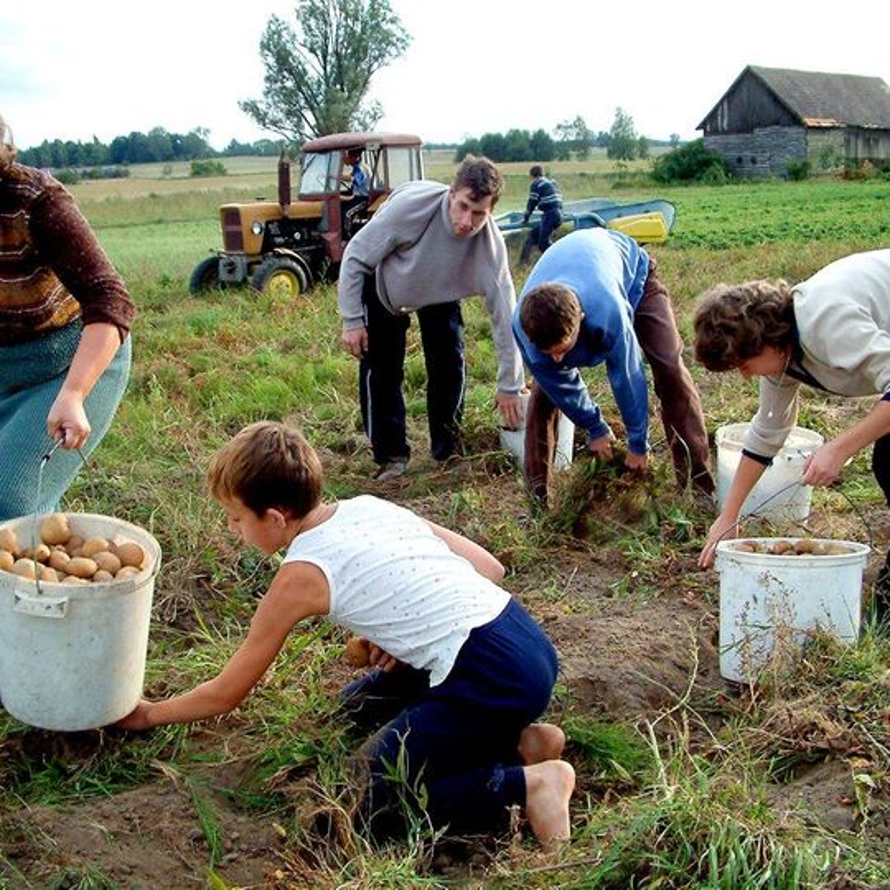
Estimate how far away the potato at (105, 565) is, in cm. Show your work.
Edge pixels: (94, 554), (117, 572)
Physical size ≈ 7.4 cm
Apparent size = √((117 − 94)² + (572 − 554)²) = 29 px
Focal length ≈ 1190 px
Distance = focal length × physical size / apparent size = 1190 × 7.4 / 29 = 303.7 cm
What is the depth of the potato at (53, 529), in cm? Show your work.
Edge pixels: (39, 530), (70, 530)
Physical size ≈ 8.0 cm
Apparent size = 70 − 39 = 31 px
Distance = focal length × physical size / apparent size = 1190 × 8.0 / 31 = 307.1 cm
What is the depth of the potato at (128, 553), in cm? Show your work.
Edge pixels: (116, 554), (145, 554)
Physical size ≈ 7.3 cm
Apparent size = 145 − 116 = 29 px
Distance = focal length × physical size / apparent size = 1190 × 7.3 / 29 = 299.6 cm
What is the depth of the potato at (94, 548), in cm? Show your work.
Edge pixels: (80, 554), (107, 541)
Physical size ≈ 7.6 cm
Apparent size = √((107 − 80)² + (554 − 541)²) = 30 px
Distance = focal length × physical size / apparent size = 1190 × 7.6 / 30 = 301.5 cm
